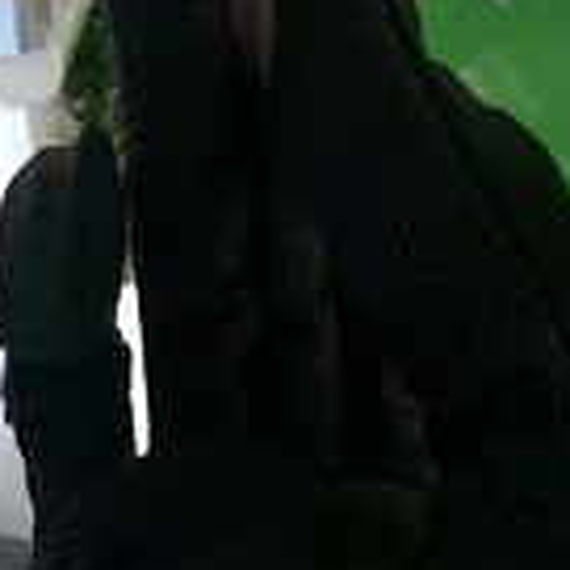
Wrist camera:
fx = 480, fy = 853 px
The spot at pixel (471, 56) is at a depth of 121cm.
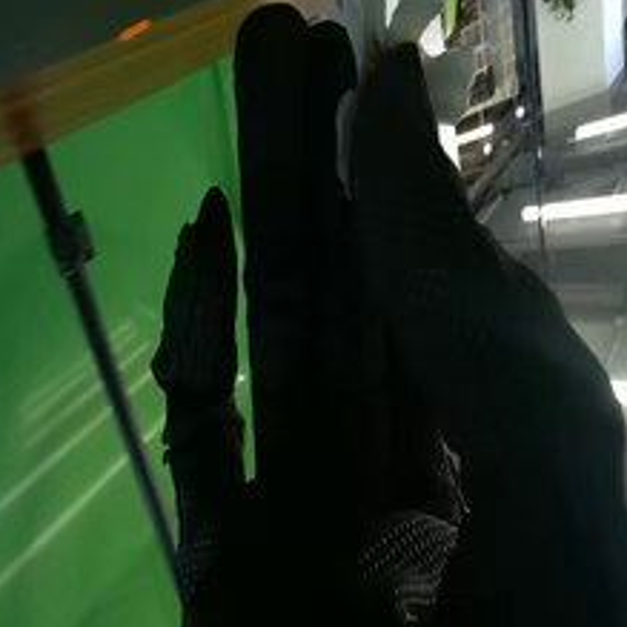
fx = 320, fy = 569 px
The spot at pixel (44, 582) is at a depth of 107cm.
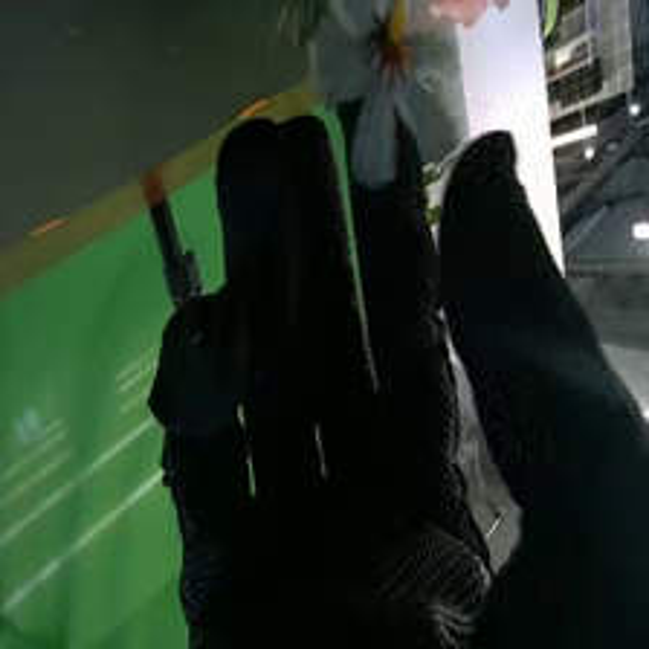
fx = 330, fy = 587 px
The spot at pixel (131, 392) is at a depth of 120cm.
